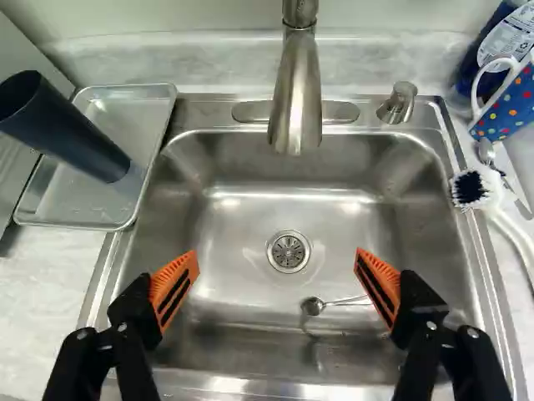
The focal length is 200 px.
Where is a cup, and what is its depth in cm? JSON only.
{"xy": [490, 125], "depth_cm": 33.7}
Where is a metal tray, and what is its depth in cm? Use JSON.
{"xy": [62, 196], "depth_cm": 36.5}
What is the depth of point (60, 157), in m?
0.29
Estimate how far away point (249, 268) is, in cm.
51.7
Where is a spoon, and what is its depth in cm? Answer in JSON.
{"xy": [312, 305], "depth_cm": 48.1}
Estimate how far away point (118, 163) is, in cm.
35.3
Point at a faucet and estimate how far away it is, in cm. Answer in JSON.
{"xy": [295, 120], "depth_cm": 16.9}
